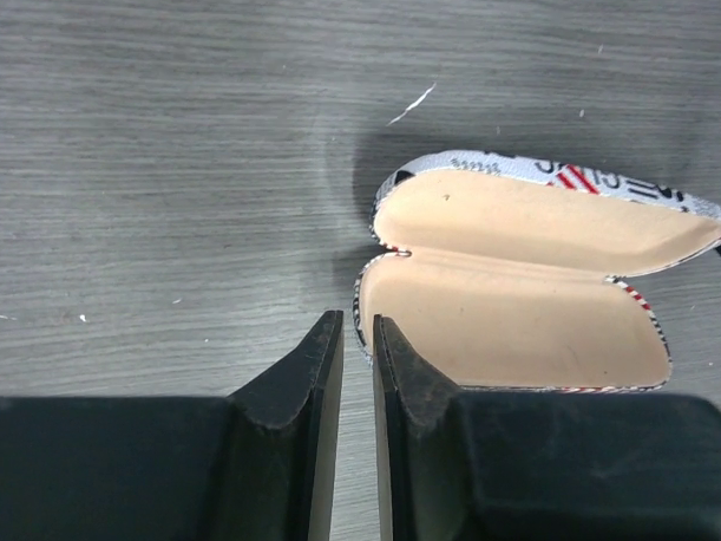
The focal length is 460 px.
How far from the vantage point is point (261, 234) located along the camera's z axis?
0.632ft

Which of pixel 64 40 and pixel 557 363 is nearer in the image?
pixel 64 40

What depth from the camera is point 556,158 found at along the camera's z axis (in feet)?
0.70

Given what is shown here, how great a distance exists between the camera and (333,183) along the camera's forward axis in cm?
19.3

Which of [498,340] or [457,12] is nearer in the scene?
[457,12]

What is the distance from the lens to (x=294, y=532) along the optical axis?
0.225ft

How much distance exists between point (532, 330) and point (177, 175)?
0.17 meters

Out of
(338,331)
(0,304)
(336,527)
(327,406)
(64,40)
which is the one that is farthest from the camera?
(336,527)

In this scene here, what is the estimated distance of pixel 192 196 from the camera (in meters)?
0.18

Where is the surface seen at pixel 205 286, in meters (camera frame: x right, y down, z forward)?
(-0.065, 0.007, 0.194)

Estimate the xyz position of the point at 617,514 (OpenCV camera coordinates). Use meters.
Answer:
(0.016, 0.016, 0.029)

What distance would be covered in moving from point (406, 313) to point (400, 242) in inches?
1.25

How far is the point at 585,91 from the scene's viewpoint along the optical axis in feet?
0.68

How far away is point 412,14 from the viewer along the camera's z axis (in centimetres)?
17.8

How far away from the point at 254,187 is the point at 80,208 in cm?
6.5

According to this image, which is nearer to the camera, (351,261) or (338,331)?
(338,331)

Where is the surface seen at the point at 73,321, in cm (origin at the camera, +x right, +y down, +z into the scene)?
(-11.6, 2.1, 18.6)

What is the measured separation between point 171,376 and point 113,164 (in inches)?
3.64

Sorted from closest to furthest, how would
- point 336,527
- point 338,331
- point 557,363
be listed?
point 338,331, point 557,363, point 336,527

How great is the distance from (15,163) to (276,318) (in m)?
0.11

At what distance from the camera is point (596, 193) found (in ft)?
0.55

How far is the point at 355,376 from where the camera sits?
0.748 ft

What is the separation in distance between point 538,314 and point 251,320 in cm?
13.6
